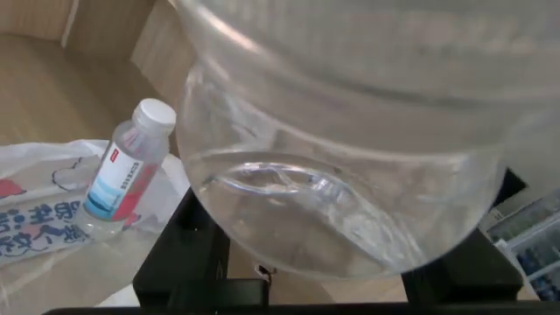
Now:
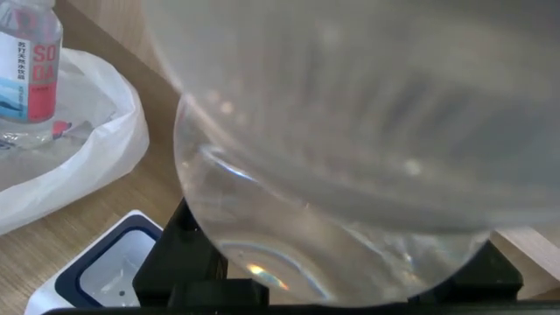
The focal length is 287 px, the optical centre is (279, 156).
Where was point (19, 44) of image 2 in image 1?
[134, 163]
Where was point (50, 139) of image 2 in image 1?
[119, 230]
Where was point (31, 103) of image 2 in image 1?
[120, 207]
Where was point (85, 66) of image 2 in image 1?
[169, 168]
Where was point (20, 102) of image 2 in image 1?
[112, 205]
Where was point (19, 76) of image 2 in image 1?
[122, 186]
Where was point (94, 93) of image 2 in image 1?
[170, 193]
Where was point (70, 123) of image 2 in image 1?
[139, 215]
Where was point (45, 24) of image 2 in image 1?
[159, 148]
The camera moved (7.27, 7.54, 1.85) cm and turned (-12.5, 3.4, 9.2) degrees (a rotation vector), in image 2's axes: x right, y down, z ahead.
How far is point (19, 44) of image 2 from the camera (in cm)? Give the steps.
In image 1: (134, 163)
Lens distortion: small
With the camera's turn undone = (134, 163) rotated by (12.5, -3.4, -9.2) degrees = (108, 125)
Parallax in x = 108 − 19 = 89 px
Pixels from centre = 108 − 279 = -171 px
Depth = (focal length × move right − pixels from centre × move ahead) / parallax = (287 × 7.27 − (-171) × 1.85) / 89 = (2086.49 − (-316.35)) / 89 = 2402.84 / 89 = 27.0 cm
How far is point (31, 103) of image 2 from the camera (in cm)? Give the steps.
In image 1: (120, 207)
Lens distortion: small
With the camera's turn undone = (120, 207) rotated by (12.5, -3.4, -9.2) degrees = (107, 171)
Parallax in x = 107 − 31 = 76 px
Pixels from centre = 107 − 279 = -172 px
Depth = (focal length × move right − pixels from centre × move ahead) / parallax = (287 × 7.27 − (-172) × 1.85) / 76 = (2086.49 − (-318.2)) / 76 = 2404.69 / 76 = 31.6 cm
